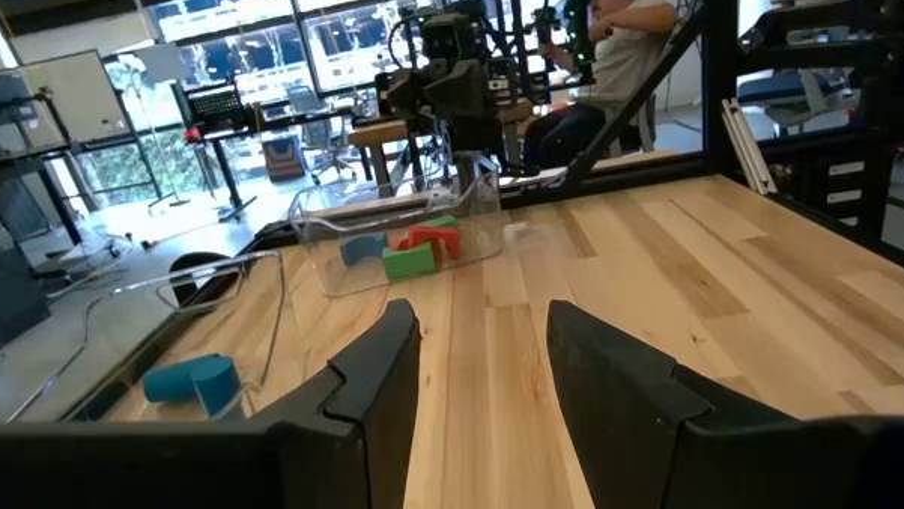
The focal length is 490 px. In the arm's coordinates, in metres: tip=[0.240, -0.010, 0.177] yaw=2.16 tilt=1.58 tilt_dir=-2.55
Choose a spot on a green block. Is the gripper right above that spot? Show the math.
Green block: pixel (408, 262)
Going straight down, the gripper lands: below the picture
Error right in the picture ~ -0.070 m
Error up in the picture ~ 0.387 m
Picture right, in the arm's axes = (cos(yaw), sin(yaw)) = (cos(2.16), sin(2.16)) = (-0.556, 0.831)
Picture up, in the arm's axes = (-sin(yaw), cos(yaw)) = (-0.831, -0.556)
Move = error right * picture right + error up * picture up = -0.070 * (-0.556, 0.831) + 0.387 * (-0.831, -0.556) = (-0.283, -0.273) m
New position = tip + move = (0.240, -0.010) + (-0.283, -0.273) = (-0.043, -0.283) m
Length of the move = sqrt((-0.283)**2 + (-0.273)**2) = 0.393 m
Lined up (within 0.02 m)? 0.393 >= 0.02, so no
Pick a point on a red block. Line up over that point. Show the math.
Red block: pixel (424, 235)
Going straight down, the gripper lands: below the picture
Error right in the picture ~ -0.047 m
Error up in the picture ~ 0.392 m
Picture right, in the arm's axes = (cos(yaw), sin(yaw)) = (cos(2.16), sin(2.16)) = (-0.556, 0.831)
Picture up, in the arm's axes = (-sin(yaw), cos(yaw)) = (-0.831, -0.556)
Move = error right * picture right + error up * picture up = -0.047 * (-0.556, 0.831) + 0.392 * (-0.831, -0.556) = (-0.300, -0.257) m
New position = tip + move = (0.240, -0.010) + (-0.300, -0.257) = (-0.060, -0.267) m
Length of the move = sqrt((-0.300)**2 + (-0.257)**2) = 0.395 m
Lined up already (within 0.02 m)? 0.395 >= 0.02, so no
